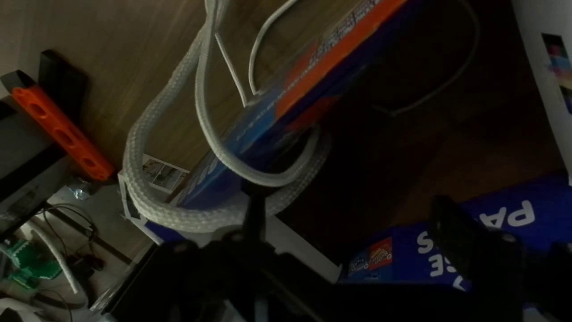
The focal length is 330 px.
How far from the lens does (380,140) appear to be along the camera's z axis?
1.326 ft

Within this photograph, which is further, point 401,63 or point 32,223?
point 32,223

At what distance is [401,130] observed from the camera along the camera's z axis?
388 mm

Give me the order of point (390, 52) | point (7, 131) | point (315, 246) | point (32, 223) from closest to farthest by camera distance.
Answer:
1. point (315, 246)
2. point (390, 52)
3. point (7, 131)
4. point (32, 223)

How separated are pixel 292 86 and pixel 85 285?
1112mm

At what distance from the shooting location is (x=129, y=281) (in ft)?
1.749

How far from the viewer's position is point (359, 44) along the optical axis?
132 millimetres

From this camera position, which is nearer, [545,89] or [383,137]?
[545,89]

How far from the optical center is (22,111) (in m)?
0.560

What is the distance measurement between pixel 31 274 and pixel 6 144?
62.8 centimetres

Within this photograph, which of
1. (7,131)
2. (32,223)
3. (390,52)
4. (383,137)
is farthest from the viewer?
(32,223)

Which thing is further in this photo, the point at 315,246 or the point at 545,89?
the point at 315,246

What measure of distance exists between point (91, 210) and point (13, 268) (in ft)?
2.250

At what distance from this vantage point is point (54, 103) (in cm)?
51.3

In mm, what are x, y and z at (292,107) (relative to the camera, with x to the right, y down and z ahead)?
(2, -27, 156)

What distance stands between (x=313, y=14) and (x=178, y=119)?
254 mm

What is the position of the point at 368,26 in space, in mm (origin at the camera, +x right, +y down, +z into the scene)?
(32, -54, 129)

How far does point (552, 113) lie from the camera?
175 mm

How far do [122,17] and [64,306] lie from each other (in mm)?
1158

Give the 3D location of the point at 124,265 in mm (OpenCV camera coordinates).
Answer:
(-418, 264, 844)

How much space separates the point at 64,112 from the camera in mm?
527

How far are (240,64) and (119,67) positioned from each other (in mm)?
189

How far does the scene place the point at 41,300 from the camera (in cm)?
119.2
